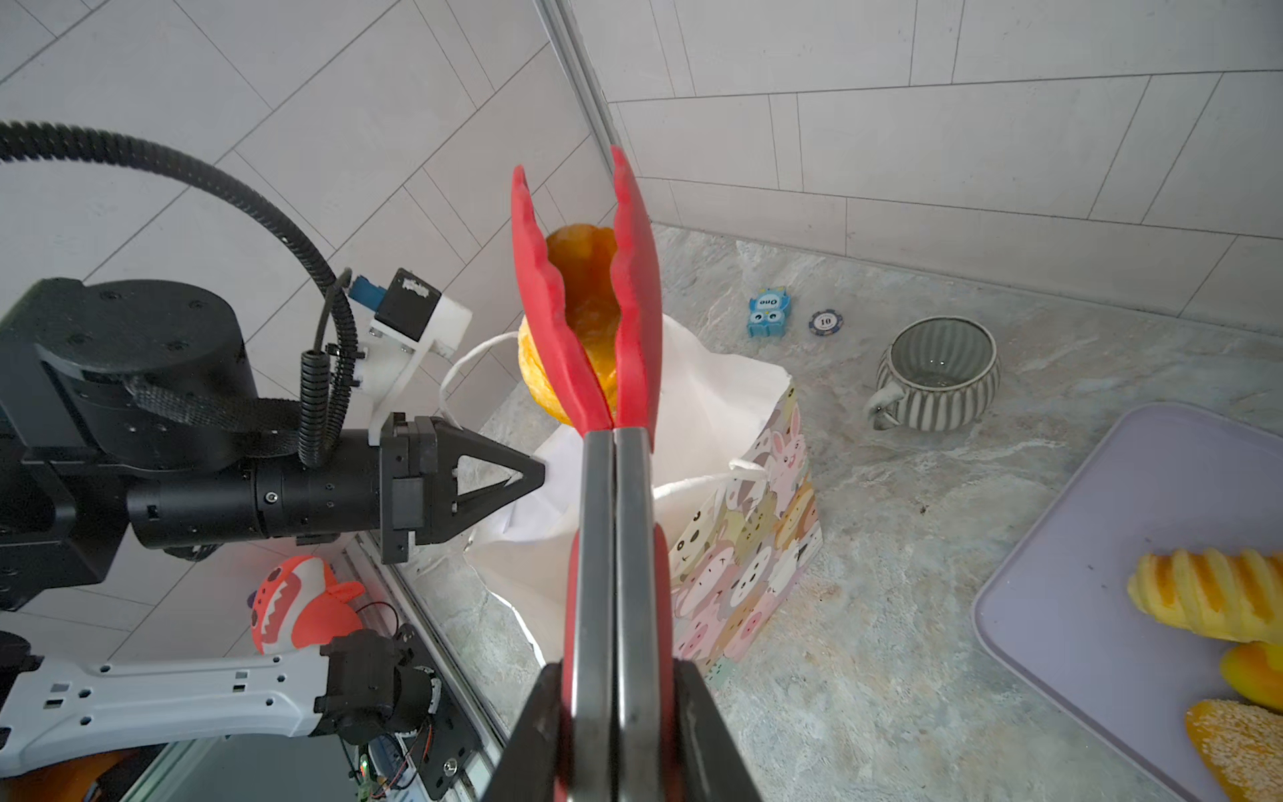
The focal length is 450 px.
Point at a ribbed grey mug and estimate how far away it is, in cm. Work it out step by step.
Pixel: (937, 369)
Edges: (932, 317), (932, 430)
Apparent span = 430 - 317 = 113 px
Physical span ≈ 10.7 cm
Depth = focal length × physical span / apparent span = 450 × 10.7 / 113 = 42.6 cm
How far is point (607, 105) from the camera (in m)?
0.733
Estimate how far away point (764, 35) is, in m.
0.504
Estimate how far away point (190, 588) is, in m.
0.621
